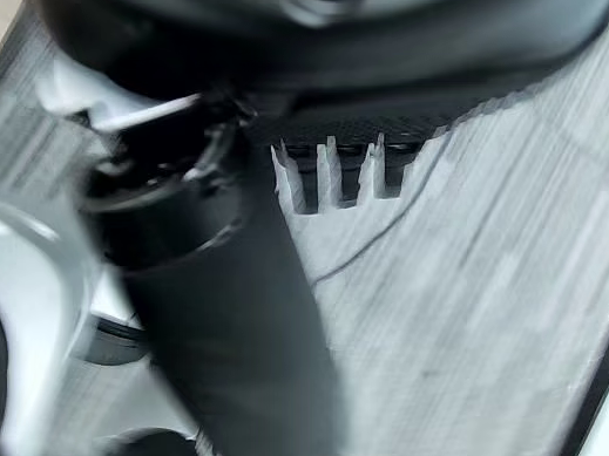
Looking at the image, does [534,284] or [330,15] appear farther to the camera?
[534,284]

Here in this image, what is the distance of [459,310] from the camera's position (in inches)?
26.96

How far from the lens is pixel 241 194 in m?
0.062

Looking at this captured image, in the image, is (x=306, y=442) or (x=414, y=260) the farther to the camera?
(x=414, y=260)

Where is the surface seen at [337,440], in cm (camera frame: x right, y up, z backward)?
(0.9, -6.0, -10.2)

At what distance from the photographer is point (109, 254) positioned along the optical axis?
0.062 meters

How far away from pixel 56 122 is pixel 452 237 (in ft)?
2.283

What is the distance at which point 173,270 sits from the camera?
0.208 ft

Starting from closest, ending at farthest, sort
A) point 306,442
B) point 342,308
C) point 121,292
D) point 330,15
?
point 330,15 → point 121,292 → point 306,442 → point 342,308

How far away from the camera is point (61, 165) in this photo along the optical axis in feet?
1.781

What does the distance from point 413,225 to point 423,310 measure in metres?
0.162

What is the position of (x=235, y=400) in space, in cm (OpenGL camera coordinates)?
(-1.5, -3.9, -8.1)

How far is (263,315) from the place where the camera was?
72 millimetres

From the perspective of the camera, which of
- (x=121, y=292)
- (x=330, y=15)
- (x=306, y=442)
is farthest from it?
(x=306, y=442)

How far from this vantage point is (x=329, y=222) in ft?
2.092

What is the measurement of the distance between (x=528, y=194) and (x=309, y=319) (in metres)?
0.768

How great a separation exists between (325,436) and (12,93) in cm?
67.7

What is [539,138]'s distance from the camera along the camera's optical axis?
0.693 meters

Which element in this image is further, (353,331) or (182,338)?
(353,331)

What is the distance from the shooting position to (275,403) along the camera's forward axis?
0.270ft

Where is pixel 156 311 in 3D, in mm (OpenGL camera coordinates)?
(-28, -16, -68)

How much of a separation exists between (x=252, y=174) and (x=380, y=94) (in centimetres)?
2.5
